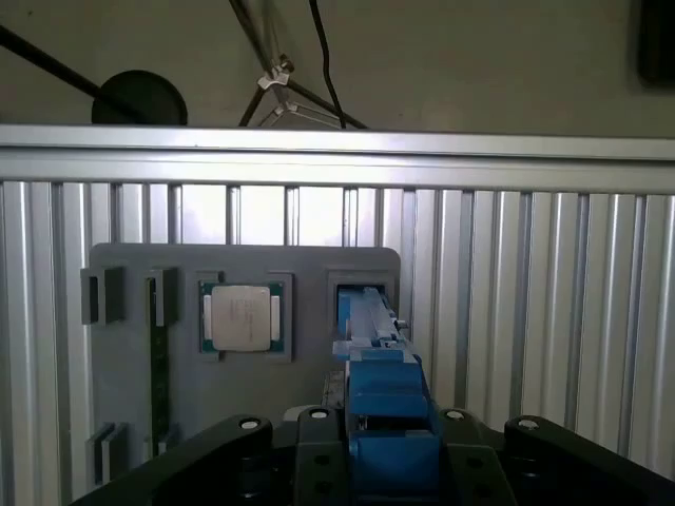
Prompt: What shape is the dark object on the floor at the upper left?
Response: Round, like a disc.

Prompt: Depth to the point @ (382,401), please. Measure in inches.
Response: 4.3 inches.

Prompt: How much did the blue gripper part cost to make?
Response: I can't tell its cost from the photo.

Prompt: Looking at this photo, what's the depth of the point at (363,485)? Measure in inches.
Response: 3.8 inches.

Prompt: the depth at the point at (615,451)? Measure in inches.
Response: 11.4 inches.

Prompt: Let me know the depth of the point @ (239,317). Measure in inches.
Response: 10.4 inches.

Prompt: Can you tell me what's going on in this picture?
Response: A gripper with blue and black parts reaches over a grey plate holding electronic components, which rests on a ridged metal surface.

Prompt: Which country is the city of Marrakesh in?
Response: Marrakesh is in Morocco.

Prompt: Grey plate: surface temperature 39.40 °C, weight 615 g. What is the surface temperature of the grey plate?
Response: The grey plate's surface temperature is 39.40 °C.

